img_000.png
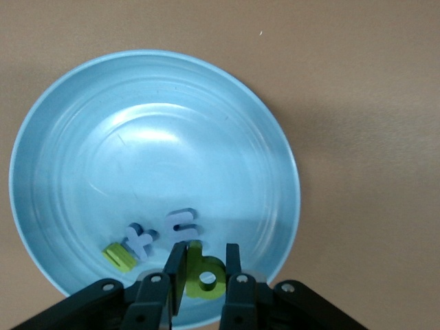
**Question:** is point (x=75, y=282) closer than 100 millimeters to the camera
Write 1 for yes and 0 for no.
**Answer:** 0

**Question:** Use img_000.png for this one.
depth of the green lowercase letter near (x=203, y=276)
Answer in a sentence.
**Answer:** The camera's distance to the green lowercase letter near (x=203, y=276) comes out to 166 millimeters.

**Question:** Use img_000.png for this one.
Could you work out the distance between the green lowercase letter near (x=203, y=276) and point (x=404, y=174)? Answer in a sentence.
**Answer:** The distance of the green lowercase letter near (x=203, y=276) from point (x=404, y=174) is about 164 millimeters.

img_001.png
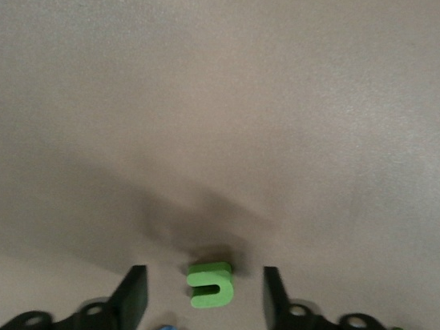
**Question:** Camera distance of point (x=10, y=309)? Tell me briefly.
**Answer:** Point (x=10, y=309) sits 175 millimeters from the camera.

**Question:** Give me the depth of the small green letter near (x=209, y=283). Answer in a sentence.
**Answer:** The depth at the small green letter near (x=209, y=283) is 163 millimeters.

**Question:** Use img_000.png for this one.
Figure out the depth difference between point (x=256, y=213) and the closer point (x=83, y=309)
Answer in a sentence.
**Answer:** The front-to-back separation from point (x=83, y=309) back to point (x=256, y=213) is 104 millimeters.

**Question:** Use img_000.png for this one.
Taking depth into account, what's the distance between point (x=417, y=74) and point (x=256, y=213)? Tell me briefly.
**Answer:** Straight-line distance, point (x=417, y=74) to point (x=256, y=213): 149 millimeters.

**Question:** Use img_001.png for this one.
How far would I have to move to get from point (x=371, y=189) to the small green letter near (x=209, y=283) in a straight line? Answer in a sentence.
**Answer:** Taking depth into account, point (x=371, y=189) and the small green letter near (x=209, y=283) are 97 millimeters apart.

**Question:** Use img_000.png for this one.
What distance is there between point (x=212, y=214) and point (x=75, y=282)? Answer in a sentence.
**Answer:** The actual distance between point (x=212, y=214) and point (x=75, y=282) is close to 118 millimeters.

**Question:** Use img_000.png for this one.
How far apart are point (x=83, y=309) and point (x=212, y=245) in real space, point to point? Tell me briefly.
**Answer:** From point (x=83, y=309) to point (x=212, y=245) it is 121 millimeters.

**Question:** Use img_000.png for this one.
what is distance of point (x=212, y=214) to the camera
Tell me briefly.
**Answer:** Point (x=212, y=214) lies at roughly 205 millimeters from the camera.

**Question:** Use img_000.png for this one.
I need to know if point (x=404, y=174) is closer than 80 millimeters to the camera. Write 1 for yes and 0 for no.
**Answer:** 0

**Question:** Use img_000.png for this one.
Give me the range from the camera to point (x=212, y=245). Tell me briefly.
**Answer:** The distance between the lens and point (x=212, y=245) is 209 millimeters.

